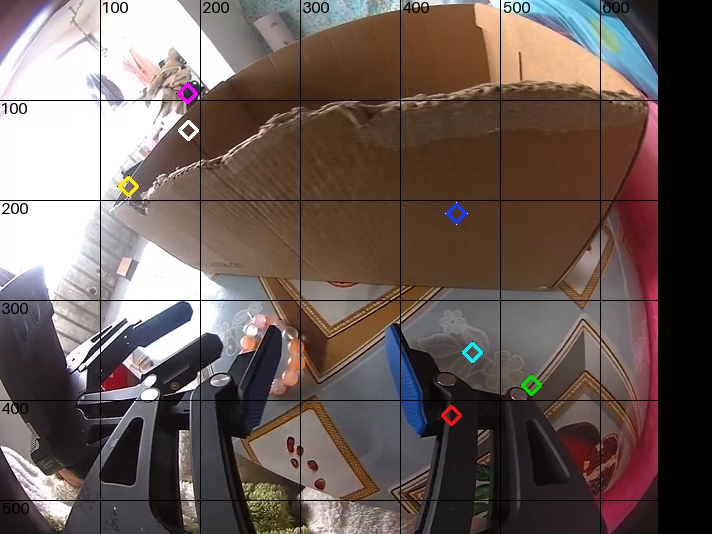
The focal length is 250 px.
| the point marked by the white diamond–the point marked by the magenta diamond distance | 198.8cm |
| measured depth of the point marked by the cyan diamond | 12.2cm |
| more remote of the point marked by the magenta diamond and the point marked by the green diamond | the point marked by the magenta diamond |
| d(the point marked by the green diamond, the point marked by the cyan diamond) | 4.3cm |
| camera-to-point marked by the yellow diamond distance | 17.4cm |
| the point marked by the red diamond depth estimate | 6.2cm |
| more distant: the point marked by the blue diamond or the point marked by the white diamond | the point marked by the white diamond |
